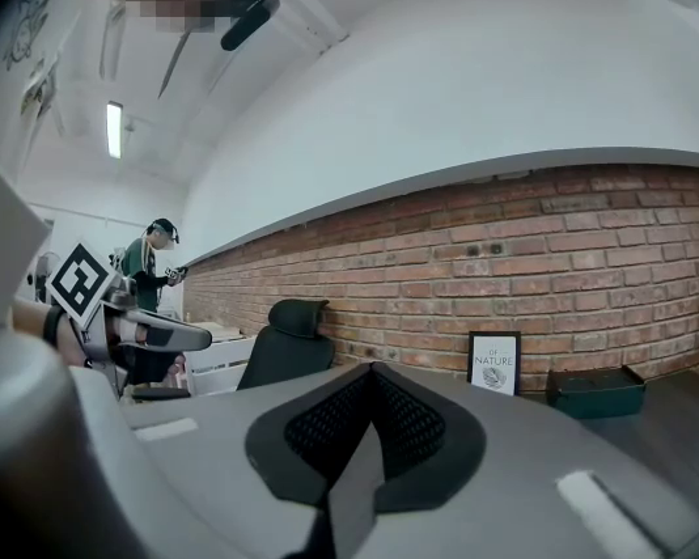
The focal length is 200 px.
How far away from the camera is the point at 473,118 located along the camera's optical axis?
405 millimetres

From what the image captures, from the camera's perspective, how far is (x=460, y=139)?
1.424 ft

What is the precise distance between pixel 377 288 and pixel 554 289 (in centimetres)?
58.7

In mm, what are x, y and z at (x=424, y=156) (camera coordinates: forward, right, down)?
(502, 220, -372)

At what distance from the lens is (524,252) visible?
1.455 feet

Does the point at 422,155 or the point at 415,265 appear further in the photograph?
the point at 415,265

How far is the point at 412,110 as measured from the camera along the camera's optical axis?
52.2 cm

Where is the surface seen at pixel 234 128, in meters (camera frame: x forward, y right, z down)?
(1.700, -1.303, -1.604)

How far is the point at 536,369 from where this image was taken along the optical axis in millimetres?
402

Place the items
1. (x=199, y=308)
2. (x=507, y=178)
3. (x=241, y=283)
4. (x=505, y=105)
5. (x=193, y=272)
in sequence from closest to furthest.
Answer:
(x=505, y=105)
(x=507, y=178)
(x=241, y=283)
(x=199, y=308)
(x=193, y=272)

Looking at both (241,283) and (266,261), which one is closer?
(266,261)

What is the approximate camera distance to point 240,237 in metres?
1.237

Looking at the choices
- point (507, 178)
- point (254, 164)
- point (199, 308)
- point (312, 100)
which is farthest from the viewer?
point (199, 308)

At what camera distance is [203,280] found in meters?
2.192

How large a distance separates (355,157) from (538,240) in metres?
0.681

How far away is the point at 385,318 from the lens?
2.350 ft

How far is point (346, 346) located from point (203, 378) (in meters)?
0.666

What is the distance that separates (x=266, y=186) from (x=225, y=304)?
1.147 meters

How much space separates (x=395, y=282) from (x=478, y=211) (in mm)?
372

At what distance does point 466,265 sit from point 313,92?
1250mm

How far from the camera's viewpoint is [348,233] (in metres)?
0.840

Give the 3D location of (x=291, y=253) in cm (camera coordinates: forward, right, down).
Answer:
(108.0, -32.4, -14.3)

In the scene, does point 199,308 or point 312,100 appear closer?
point 312,100
